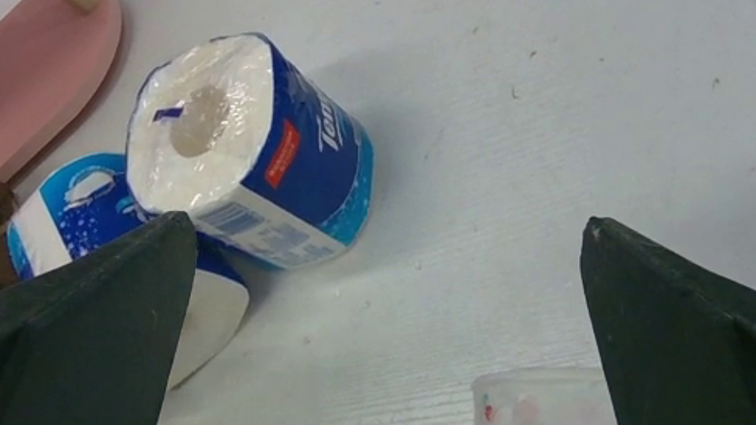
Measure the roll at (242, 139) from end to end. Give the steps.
Real span ≈ 14.5 cm
Endpoints: (140, 94), (371, 196)
Span in the image = √((371 − 140)² + (196 − 94)²) = 253 px
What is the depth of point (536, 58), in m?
0.41
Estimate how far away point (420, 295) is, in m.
0.38
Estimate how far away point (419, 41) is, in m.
0.46
